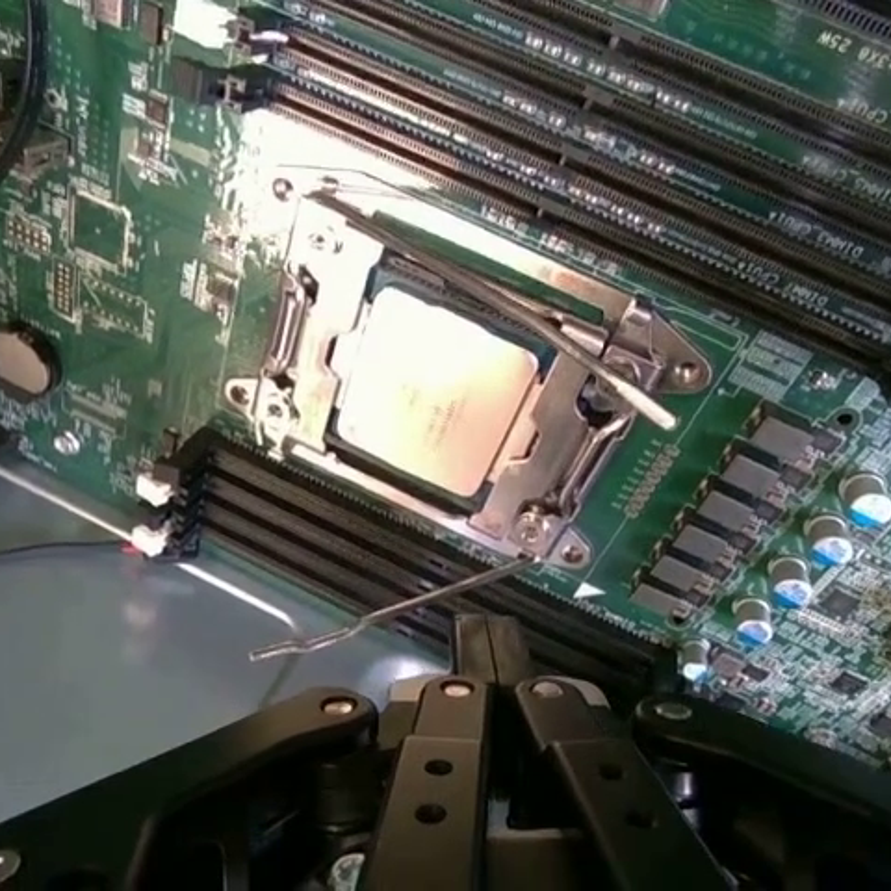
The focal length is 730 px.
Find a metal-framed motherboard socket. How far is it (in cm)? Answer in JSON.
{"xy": [297, 316], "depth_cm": 16.5}
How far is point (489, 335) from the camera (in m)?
0.151
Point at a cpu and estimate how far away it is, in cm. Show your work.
Position in the image: (429, 388)
Endpoints: (354, 354), (507, 430)
Size in pixels = √((507 − 354)² + (430 − 354)²) = 171 px
Actual size ≈ 3.8 cm
Depth = focal length × actual size / size in pixels = 730 × 3.8 / 171 = 16.2 cm
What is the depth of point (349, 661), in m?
0.216
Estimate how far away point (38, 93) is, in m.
0.145
